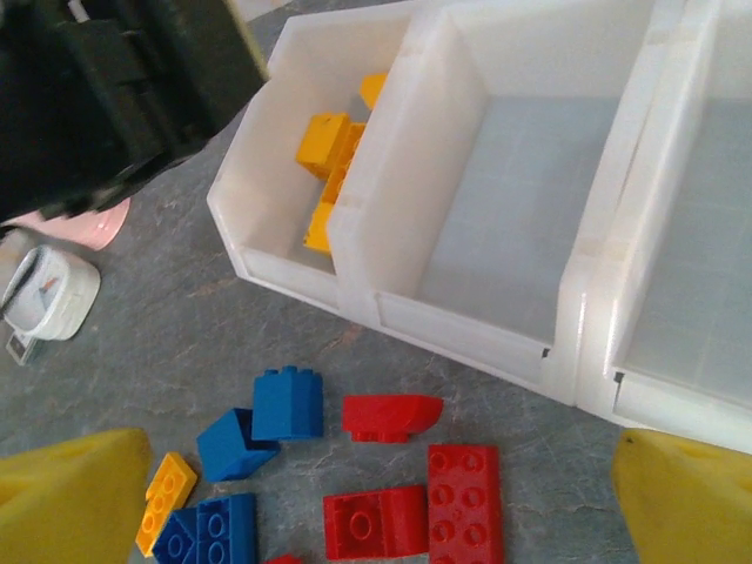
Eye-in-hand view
If I wanted my jaws lined up with the tray seen at (464, 335), how far would I slide sideways?
A. right 40mm
B. left 40mm
A

how much further does the gripper need to advance to be level with the tray seen at (464, 335)
A. 75mm
B. 117mm
B

